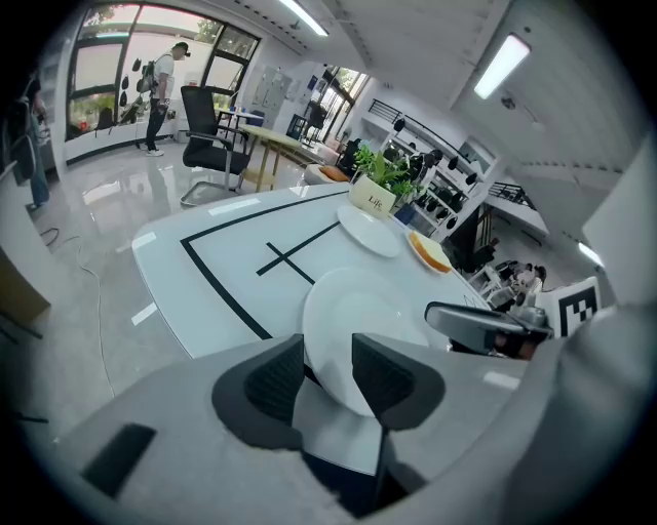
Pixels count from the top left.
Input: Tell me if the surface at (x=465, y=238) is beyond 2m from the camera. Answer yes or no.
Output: yes
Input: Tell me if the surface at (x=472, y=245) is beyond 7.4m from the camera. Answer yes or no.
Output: no
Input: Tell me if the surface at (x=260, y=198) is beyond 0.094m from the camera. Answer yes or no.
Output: yes
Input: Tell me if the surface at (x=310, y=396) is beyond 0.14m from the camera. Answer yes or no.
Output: no
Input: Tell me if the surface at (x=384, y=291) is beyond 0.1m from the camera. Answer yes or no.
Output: yes
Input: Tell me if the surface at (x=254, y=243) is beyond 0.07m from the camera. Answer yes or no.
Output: yes
